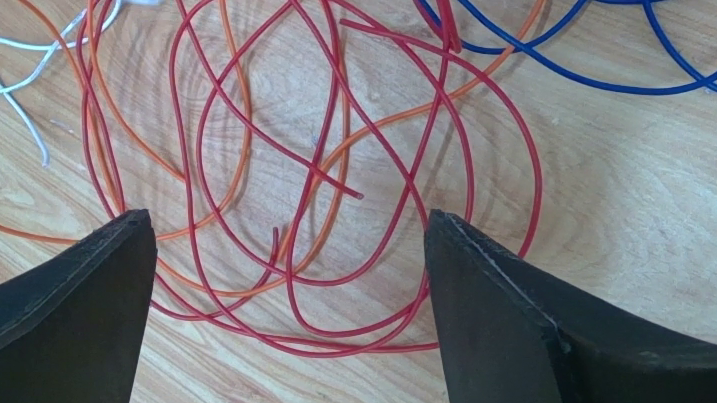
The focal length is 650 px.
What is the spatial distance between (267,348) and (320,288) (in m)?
0.03

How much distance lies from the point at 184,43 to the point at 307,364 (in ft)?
0.41

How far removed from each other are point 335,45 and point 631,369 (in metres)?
0.17

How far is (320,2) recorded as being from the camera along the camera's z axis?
213 mm

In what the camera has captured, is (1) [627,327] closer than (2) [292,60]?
Yes

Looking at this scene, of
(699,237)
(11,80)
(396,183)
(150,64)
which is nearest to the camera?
(699,237)

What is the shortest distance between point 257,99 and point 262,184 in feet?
0.10

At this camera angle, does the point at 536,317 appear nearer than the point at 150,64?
Yes

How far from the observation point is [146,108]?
0.24 m

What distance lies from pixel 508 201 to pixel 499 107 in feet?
0.10

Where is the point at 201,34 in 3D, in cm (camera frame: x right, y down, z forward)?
(-5.7, -6.1, 22.7)

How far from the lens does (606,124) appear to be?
0.19 m

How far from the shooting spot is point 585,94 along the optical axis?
19.3 centimetres

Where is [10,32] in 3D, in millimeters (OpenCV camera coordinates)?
(-147, -71, 254)

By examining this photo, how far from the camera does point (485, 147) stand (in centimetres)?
20.4

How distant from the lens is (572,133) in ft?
0.64

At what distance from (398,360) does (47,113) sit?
0.17 metres

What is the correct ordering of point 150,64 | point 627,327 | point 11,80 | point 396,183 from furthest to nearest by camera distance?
1. point 11,80
2. point 150,64
3. point 396,183
4. point 627,327

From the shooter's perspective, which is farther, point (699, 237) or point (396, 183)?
point (396, 183)

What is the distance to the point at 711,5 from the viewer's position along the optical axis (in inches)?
7.15

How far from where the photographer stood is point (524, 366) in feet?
0.29

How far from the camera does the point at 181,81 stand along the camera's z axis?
23.2cm

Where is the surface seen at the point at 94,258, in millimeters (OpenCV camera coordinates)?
(-45, 10, 107)
